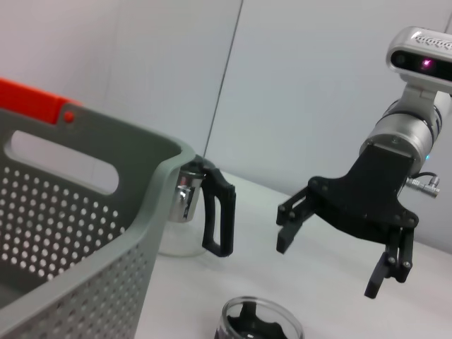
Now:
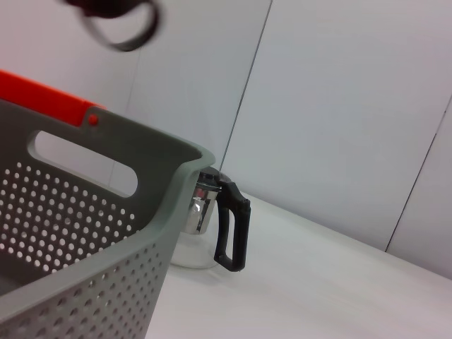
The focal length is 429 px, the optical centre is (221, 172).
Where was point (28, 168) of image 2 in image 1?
[6, 169]
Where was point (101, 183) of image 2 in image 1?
[82, 181]
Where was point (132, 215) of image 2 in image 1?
[115, 212]
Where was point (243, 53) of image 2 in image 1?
[221, 33]
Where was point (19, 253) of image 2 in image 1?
[4, 254]
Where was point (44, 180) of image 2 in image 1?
[23, 181]
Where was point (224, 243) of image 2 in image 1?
[211, 230]
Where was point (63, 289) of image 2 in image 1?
[44, 306]
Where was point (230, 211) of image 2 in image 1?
[216, 198]
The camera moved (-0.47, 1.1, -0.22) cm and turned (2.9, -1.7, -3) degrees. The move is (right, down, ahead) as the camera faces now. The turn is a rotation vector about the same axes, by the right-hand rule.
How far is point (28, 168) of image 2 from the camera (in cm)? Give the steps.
In image 1: (6, 169)
Lens distortion: small
Corrected for the turn = (6, 169) rotated by (-2.9, 1.7, 3) degrees = (22, 180)
Shift in y = 180 − 168 = 12 px
Pixels from centre = 180 − 172 = 8 px
Depth = (focal length × move down − pixels from centre × move ahead) ÷ shift = (429 × 1.1 − 8 × (-0.22)) ÷ 12 = (471.9 − (-1.76)) ÷ 12 = 473.66 ÷ 12 = 39.5 cm
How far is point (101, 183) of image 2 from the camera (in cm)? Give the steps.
In image 1: (82, 181)
Lens distortion: small
Corrected for the turn = (82, 181) rotated by (-2.9, 1.7, 3) degrees = (95, 196)
Shift in y = 196 − 183 = 13 px
Pixels from centre = 196 − 172 = 24 px
Depth = (focal length × move down − pixels from centre × move ahead) ÷ shift = (429 × 1.1 − 24 × (-0.22)) ÷ 13 = (471.9 − (-5.28)) ÷ 13 = 477.18 ÷ 13 = 36.7 cm
